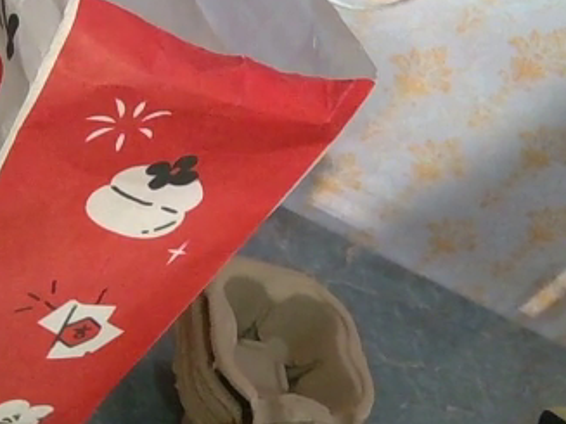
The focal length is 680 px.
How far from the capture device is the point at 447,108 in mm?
609

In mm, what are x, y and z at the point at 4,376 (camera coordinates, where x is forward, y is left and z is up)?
(259, 110, -65)

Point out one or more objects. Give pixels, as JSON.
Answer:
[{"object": "brown moulded-pulp cup carriers", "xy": [289, 383]}]

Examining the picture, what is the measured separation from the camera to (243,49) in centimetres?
27.7

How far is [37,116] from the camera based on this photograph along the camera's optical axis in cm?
16.8

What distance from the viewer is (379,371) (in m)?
0.556

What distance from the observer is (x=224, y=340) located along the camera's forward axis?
362mm

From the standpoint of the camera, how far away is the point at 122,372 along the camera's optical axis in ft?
1.022

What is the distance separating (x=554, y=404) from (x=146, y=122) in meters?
0.605

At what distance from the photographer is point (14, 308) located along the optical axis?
0.231 metres

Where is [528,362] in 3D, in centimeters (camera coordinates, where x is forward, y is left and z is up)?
(70.1, -23.7, -14.6)

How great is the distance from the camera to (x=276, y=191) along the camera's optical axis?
245 mm

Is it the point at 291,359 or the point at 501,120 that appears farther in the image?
the point at 501,120

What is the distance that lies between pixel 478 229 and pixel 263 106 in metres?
0.540

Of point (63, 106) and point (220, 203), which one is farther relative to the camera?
point (220, 203)

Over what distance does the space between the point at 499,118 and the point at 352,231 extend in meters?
0.168

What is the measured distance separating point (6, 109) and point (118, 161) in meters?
0.038

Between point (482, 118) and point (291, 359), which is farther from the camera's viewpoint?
point (482, 118)
